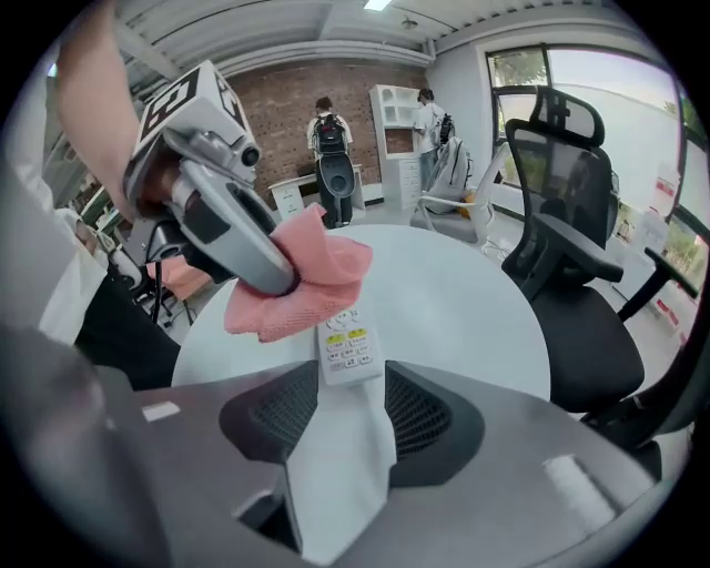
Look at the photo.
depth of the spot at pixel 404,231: 12.8 inches
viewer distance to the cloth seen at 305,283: 3.9 inches
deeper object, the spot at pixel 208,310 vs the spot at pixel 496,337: The spot at pixel 208,310
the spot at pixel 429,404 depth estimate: 2.5 inches
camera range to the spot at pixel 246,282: 3.5 inches
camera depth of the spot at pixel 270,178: 80.4 inches
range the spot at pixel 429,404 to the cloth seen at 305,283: 3.6 inches
